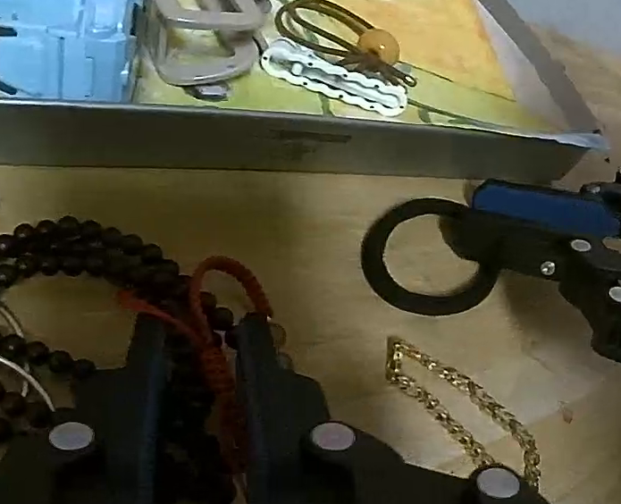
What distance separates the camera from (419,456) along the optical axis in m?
0.150

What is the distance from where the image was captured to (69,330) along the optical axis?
12.5 cm

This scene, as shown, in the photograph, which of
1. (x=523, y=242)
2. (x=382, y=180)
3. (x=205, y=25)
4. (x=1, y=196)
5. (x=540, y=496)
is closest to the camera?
(x=540, y=496)

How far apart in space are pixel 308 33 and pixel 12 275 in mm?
168

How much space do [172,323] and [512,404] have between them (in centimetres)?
11.9

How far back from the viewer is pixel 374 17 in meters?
0.269

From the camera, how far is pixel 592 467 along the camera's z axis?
0.177 metres

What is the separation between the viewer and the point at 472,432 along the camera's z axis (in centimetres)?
16.2

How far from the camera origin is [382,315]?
0.170 metres

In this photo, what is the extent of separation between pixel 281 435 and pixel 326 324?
0.077 metres

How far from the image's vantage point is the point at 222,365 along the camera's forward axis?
0.122m

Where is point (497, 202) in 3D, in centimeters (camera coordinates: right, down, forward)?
(7.2, -1.7, 20.0)

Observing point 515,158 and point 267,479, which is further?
point 515,158

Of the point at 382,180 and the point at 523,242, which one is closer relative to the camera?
the point at 523,242

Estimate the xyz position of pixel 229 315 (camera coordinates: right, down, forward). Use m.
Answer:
(-0.020, 0.016, 0.139)

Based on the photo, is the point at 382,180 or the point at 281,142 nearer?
the point at 281,142

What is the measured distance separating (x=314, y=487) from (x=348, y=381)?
0.259 feet

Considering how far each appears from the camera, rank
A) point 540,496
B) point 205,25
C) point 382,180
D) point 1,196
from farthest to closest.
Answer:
1. point 382,180
2. point 205,25
3. point 1,196
4. point 540,496

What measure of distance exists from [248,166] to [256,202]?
0.039 feet

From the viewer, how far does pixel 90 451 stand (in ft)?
0.230

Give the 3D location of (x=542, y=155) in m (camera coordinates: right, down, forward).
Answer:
(0.100, -0.038, 0.216)

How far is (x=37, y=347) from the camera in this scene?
11.4 cm

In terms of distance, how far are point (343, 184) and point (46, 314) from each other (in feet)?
0.362
